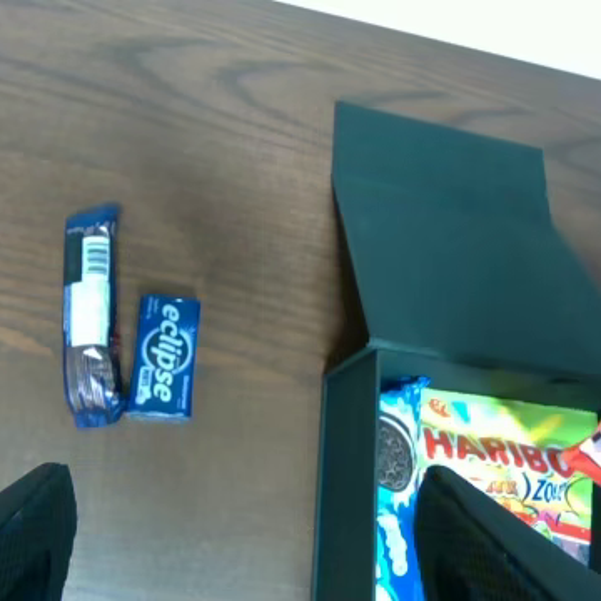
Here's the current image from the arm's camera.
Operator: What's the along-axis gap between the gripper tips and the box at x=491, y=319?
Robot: 22.9 centimeters.
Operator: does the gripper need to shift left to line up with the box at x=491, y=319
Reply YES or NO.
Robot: NO.
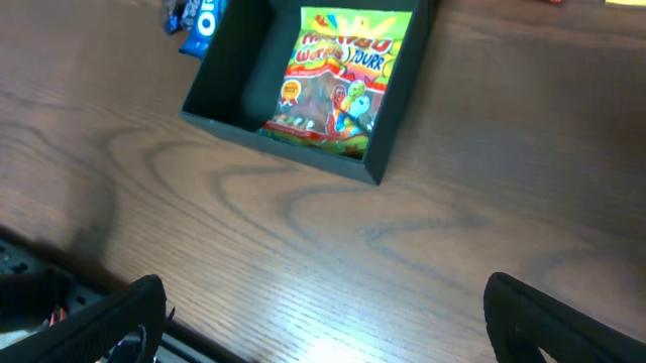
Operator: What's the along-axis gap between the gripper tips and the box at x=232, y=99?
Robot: 31.9 centimeters.
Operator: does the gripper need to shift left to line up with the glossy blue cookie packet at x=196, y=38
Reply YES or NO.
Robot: YES.
